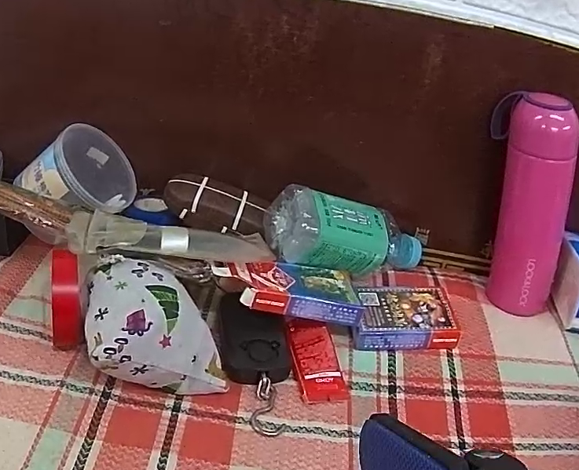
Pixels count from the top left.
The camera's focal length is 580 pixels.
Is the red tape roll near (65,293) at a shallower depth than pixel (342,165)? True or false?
true

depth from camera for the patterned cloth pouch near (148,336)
0.353 meters

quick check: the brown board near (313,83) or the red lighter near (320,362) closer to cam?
the red lighter

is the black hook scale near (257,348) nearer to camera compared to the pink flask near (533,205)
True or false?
true

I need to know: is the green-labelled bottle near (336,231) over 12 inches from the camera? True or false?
true

